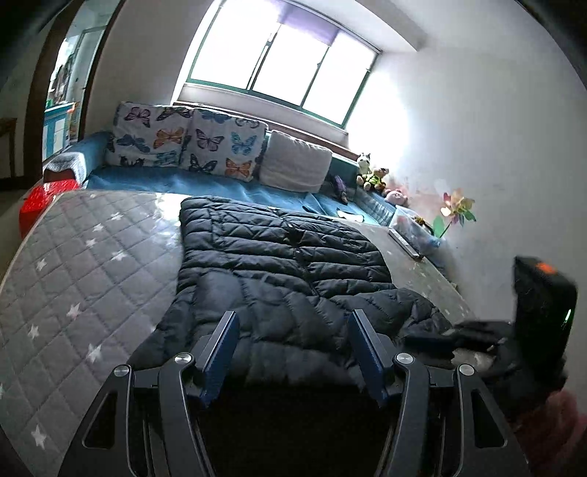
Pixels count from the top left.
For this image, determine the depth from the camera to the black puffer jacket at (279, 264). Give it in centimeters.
38 cm.
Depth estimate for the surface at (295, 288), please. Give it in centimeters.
35 cm.
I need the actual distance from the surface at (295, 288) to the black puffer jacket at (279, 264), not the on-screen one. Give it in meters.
0.05 m.
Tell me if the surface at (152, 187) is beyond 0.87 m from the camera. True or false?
True.
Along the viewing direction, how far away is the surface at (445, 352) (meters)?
0.22 m.
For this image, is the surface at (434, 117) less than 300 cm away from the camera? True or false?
True.
